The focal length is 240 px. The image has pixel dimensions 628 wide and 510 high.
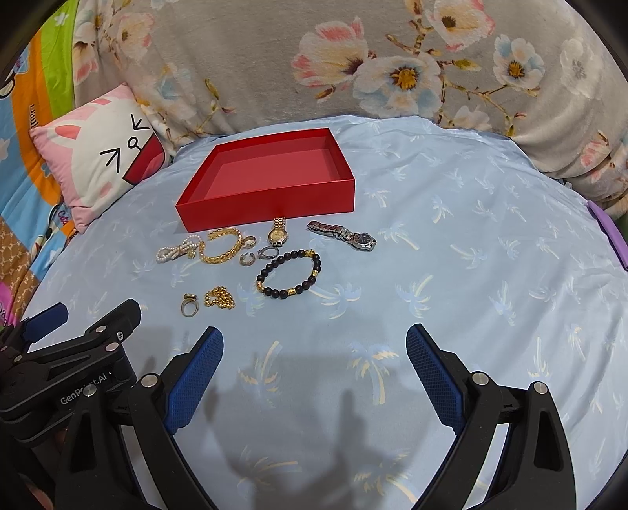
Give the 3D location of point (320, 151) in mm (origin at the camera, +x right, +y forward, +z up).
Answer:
(9, 471, 236)

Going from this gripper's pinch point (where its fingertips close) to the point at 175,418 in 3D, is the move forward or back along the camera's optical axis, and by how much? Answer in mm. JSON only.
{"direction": "back", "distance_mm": 71}

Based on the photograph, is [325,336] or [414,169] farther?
[414,169]

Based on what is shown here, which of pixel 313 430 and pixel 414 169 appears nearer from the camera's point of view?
pixel 313 430

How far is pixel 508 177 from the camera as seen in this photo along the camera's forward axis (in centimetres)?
38.6

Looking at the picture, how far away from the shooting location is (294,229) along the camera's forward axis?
30.5 cm

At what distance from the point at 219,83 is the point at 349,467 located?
73.4cm

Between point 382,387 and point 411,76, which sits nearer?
point 382,387

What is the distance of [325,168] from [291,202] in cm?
15.6

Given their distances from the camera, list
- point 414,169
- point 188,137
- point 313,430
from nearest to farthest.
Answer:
point 313,430 → point 414,169 → point 188,137

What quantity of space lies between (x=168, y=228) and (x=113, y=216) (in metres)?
0.23

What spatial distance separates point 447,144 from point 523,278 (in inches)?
14.08

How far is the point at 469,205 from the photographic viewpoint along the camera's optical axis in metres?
0.32

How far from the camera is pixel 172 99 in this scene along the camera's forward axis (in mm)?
474

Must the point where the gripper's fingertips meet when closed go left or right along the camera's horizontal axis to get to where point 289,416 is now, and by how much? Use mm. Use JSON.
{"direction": "left", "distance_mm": 21}

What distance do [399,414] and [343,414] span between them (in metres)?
0.04

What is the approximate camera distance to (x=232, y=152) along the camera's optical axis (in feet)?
1.50

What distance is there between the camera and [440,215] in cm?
30.7

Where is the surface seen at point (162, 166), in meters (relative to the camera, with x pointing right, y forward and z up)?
(-0.466, 0.588, 0.295)

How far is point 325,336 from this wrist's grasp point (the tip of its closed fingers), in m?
0.08

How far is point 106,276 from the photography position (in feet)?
0.88

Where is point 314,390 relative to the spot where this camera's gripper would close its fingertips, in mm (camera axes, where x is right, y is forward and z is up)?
(-2, 40, -61)

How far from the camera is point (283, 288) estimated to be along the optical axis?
24.1cm

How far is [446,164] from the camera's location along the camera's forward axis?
39.3 centimetres

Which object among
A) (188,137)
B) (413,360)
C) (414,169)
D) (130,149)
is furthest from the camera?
(188,137)

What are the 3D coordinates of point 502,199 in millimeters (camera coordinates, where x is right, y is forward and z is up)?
(339, 335, 117)

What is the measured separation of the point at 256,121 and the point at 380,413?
0.68 m
